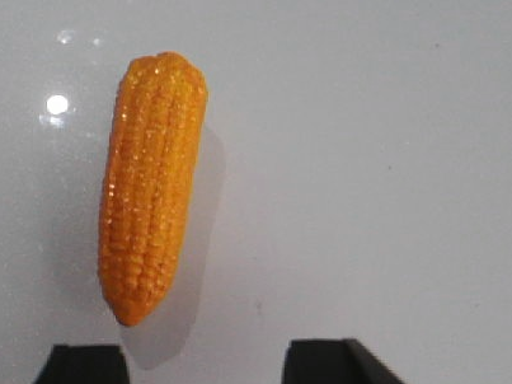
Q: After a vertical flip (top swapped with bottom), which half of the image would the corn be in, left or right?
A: left
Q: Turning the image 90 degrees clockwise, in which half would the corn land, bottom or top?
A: top
